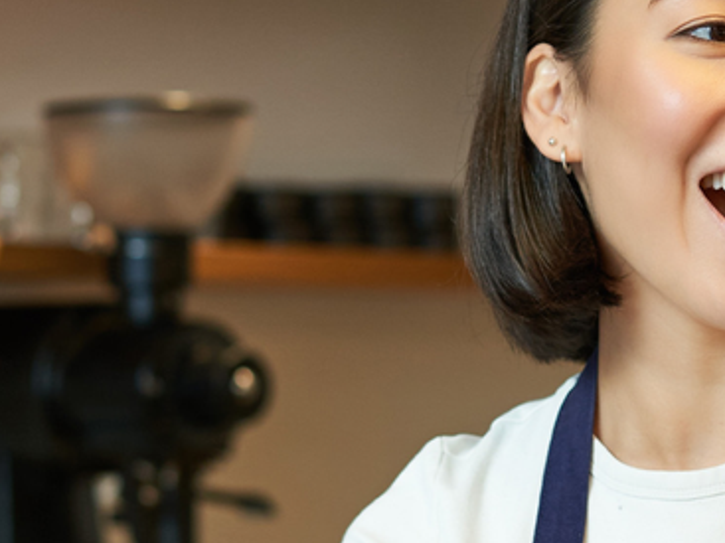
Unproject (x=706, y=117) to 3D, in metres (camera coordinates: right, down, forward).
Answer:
(0.16, -0.07, 1.26)

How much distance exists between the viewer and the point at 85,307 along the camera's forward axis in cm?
263

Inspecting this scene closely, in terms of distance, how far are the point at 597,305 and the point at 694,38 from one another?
198 mm

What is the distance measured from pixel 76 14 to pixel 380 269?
1.48ft

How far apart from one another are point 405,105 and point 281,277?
50cm

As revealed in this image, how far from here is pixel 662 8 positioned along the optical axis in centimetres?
129

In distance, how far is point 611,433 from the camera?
1.41 meters

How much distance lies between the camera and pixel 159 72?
304 cm

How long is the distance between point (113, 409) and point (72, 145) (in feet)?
0.88

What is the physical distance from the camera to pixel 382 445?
10.5 feet

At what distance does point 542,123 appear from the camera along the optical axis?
1393 mm

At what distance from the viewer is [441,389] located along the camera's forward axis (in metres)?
3.28

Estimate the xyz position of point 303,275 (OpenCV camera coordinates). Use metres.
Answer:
(-0.06, 0.00, 2.80)

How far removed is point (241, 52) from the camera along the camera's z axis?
3.10m

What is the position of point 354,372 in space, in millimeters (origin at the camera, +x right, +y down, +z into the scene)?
(-8, 120, 3185)

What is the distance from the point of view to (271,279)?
2779mm

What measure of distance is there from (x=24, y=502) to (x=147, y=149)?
1.23ft
